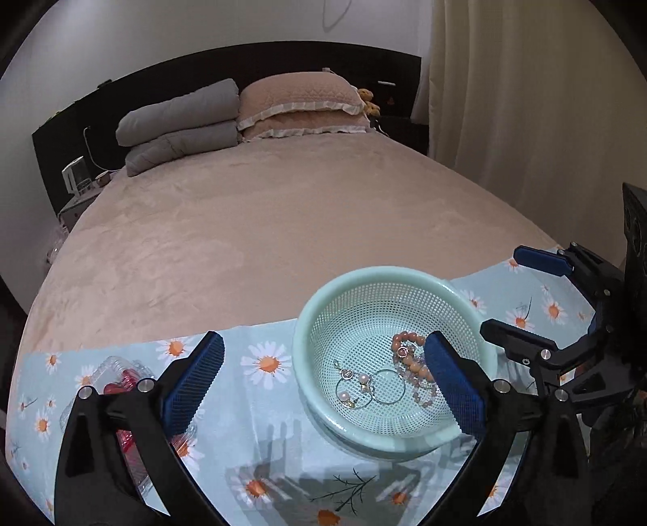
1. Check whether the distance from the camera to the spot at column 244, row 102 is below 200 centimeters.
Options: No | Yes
Yes
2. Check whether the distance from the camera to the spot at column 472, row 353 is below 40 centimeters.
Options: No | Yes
Yes
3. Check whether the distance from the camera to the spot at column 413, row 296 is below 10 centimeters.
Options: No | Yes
No
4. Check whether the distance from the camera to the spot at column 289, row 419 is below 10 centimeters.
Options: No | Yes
No
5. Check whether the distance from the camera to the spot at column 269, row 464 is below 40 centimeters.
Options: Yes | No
Yes
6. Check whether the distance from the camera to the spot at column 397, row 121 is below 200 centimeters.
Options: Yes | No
Yes
